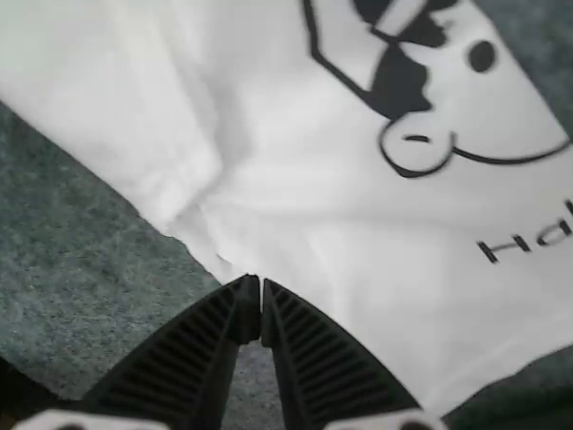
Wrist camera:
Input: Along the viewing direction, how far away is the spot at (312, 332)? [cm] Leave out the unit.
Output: 10.6
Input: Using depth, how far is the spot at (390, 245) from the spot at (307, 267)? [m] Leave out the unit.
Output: 0.041
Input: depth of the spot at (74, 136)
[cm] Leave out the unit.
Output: 17.8
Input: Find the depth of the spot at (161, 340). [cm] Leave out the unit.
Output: 9.8
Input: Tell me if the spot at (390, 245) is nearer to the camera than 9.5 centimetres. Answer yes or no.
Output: no
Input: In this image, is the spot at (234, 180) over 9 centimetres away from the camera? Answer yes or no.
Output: yes
